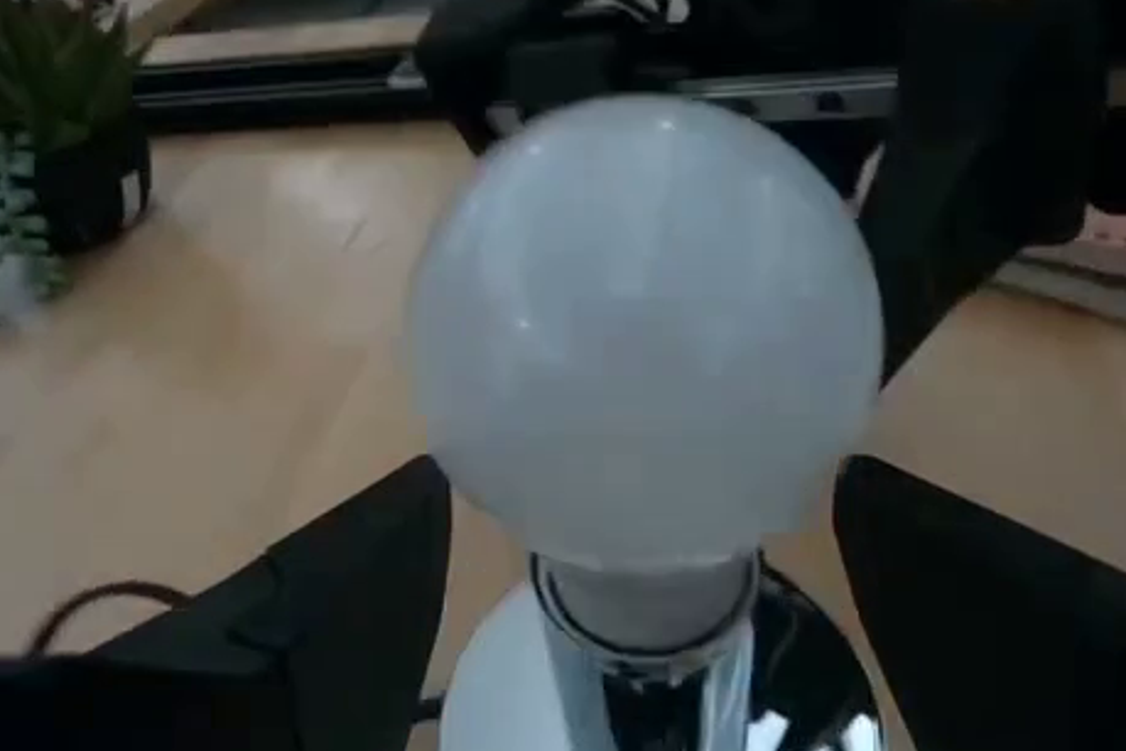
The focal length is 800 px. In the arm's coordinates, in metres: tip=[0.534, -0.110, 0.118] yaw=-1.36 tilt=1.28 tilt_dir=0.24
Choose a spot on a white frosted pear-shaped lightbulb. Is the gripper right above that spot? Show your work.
White frosted pear-shaped lightbulb: pixel (643, 327)
Where the gripper would land: below the image
Offset right in the image ≈ 0.001 m
Offset up in the image ≈ -0.016 m, after correcting for the viewing angle (in raw pixels, the point is above the landing spot)
Image right, in the arm's axes = (cos(yaw), sin(yaw)) = (cos(-1.36), sin(-1.36)) = (0.209, -0.978)
Image up, in the arm's axes = (-sin(yaw), cos(yaw)) = (0.978, 0.209)
Move = offset right × image right + offset up × image up = 0.001 × (0.209, -0.978) + (-0.016) × (0.978, 0.209) = (-0.015, -0.004) m
New position = tip + move = (0.534, -0.110) + (-0.015, -0.004) = (0.519, -0.114) m
Distance to move = √((-0.015)² + (-0.004)²) = 0.016 m
Lined up (within 0.02 m)? 0.016 < 0.02, so yes
